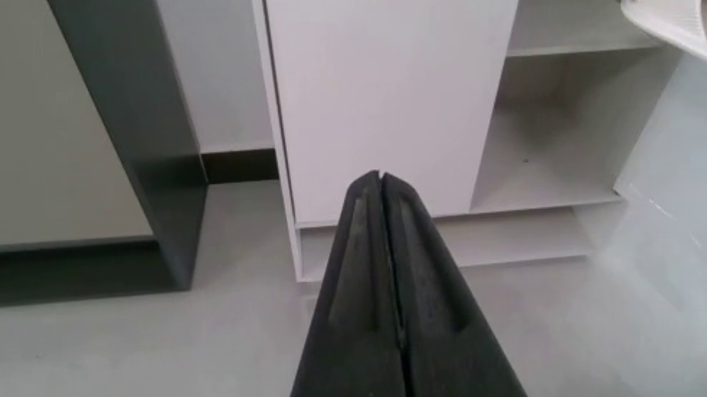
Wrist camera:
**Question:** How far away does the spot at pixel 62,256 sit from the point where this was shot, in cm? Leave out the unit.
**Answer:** 64

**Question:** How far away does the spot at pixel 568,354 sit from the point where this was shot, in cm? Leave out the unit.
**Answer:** 60

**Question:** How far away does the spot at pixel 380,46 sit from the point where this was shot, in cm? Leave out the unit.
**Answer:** 43

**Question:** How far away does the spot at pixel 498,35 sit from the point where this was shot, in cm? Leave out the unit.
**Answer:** 44

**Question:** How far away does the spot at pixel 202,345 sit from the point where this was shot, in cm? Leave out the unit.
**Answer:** 60

